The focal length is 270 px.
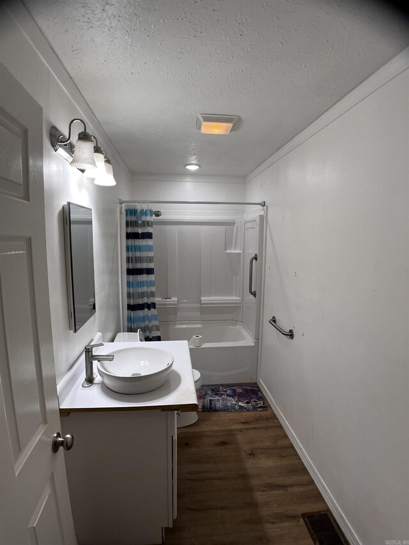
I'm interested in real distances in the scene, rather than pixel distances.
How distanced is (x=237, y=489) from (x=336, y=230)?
1715 millimetres

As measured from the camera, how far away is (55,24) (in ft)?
3.11

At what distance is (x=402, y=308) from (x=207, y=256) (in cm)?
262

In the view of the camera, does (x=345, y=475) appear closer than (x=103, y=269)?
Yes

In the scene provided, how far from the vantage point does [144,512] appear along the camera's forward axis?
4.42 ft

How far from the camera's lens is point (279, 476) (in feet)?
5.84

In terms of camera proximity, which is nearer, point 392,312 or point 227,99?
point 392,312

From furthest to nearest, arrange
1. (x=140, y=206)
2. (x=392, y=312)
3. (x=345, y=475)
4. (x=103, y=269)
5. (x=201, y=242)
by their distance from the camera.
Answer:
1. (x=201, y=242)
2. (x=140, y=206)
3. (x=103, y=269)
4. (x=345, y=475)
5. (x=392, y=312)

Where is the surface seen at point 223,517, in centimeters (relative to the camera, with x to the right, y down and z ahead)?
(11, 140, 152)

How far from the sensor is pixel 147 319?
272 cm

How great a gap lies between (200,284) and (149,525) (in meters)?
2.52

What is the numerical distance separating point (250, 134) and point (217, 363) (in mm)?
2208

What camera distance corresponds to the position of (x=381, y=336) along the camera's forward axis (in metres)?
1.19

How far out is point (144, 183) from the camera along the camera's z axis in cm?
332

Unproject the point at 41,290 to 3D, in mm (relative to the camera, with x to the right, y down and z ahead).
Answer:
(-513, 56, 833)

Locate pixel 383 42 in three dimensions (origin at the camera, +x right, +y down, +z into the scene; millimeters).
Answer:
(689, -887, 1023)

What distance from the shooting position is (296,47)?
1.07 metres

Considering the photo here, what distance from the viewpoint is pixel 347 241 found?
1.41 metres

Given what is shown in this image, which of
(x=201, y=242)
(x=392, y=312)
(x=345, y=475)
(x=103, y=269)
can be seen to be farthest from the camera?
(x=201, y=242)

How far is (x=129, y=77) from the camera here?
1277 mm

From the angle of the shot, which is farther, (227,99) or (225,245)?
(225,245)

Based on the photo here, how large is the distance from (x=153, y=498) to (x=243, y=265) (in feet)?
8.30

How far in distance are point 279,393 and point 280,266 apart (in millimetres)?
1113
